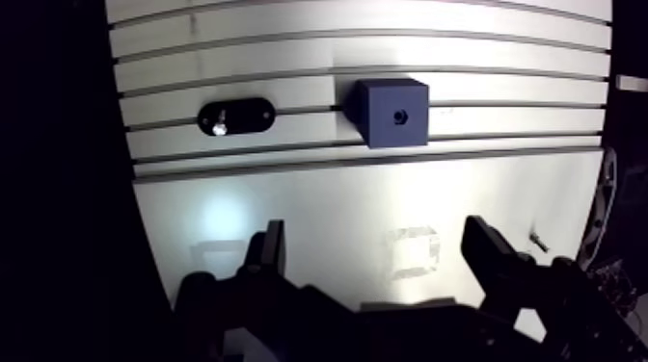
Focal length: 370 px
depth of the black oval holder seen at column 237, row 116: 47 cm
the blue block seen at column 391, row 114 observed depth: 42 cm
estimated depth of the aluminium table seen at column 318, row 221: 54 cm
